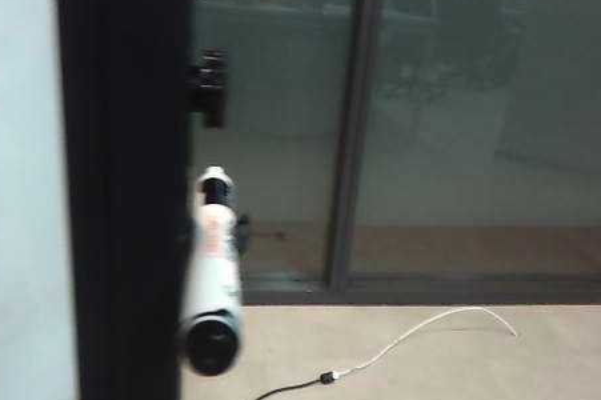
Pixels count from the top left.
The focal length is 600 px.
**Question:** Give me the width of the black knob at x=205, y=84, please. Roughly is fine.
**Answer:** 1 cm

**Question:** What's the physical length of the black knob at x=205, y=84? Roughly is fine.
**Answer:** 2 cm

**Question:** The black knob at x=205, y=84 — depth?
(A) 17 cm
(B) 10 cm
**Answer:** (A) 17 cm

